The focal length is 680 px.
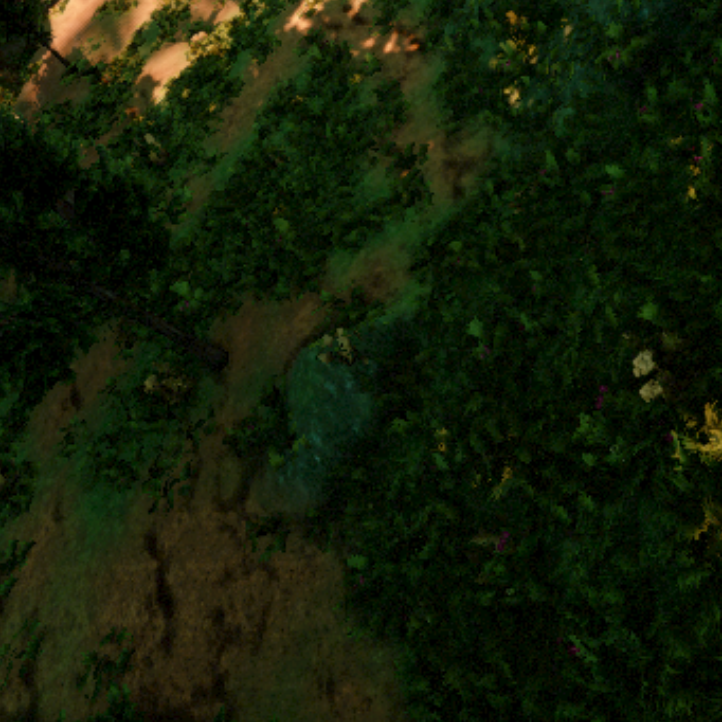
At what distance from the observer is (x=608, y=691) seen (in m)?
5.40

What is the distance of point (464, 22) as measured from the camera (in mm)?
10464

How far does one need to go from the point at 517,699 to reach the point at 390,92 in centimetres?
928

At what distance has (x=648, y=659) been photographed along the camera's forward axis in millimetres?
5052

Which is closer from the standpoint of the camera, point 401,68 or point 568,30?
point 568,30

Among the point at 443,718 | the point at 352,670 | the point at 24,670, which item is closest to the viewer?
the point at 443,718

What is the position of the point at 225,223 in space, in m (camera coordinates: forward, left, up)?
(12.47, 2.38, 2.57)

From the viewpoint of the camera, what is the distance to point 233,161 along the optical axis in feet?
43.5

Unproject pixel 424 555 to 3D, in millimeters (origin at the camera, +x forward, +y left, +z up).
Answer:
(7761, -748, -2018)

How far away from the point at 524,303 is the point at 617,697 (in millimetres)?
3902

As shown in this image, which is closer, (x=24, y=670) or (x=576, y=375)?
(x=576, y=375)

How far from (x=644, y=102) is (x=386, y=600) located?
614cm

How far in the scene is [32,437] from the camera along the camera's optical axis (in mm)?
12555

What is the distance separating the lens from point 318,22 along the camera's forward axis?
45.9ft

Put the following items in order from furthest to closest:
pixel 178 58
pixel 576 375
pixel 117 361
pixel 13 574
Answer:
pixel 178 58 → pixel 117 361 → pixel 13 574 → pixel 576 375

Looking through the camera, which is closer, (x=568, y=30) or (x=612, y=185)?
(x=612, y=185)

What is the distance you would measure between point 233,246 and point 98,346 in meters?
3.01

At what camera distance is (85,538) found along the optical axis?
10944mm

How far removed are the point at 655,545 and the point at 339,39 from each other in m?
11.7

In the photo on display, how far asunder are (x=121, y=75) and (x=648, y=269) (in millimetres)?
16175

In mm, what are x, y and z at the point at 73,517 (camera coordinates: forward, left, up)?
(11271, 4095, -2133)

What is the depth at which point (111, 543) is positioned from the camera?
10627 mm

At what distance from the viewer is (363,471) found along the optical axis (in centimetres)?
872
